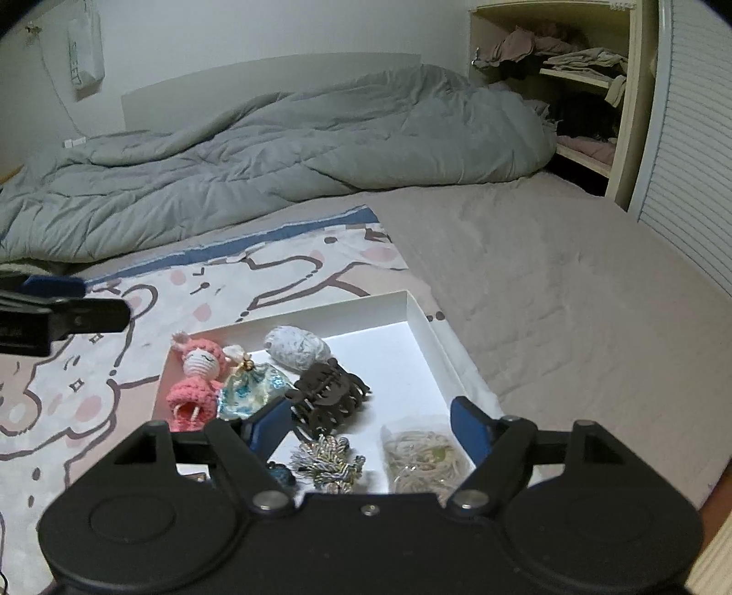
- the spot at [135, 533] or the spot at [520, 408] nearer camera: the spot at [135, 533]
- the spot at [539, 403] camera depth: 14.2in
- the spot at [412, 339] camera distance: 16.9in
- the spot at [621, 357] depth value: 15.6in
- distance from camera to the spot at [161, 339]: 17.6in
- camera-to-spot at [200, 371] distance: 14.0in
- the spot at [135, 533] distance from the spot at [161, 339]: 19.6in
